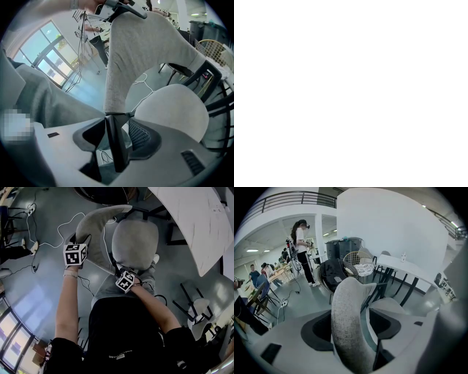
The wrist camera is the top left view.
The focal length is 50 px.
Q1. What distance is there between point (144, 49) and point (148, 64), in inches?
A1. It's about 3.0 in.

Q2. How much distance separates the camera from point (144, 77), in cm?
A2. Close to 87.7 cm.

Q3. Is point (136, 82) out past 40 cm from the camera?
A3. yes

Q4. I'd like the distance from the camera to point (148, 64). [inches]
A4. 8.9 in or so.

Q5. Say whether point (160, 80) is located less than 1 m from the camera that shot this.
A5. yes

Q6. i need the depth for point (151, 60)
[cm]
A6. Depth: 21.2 cm.

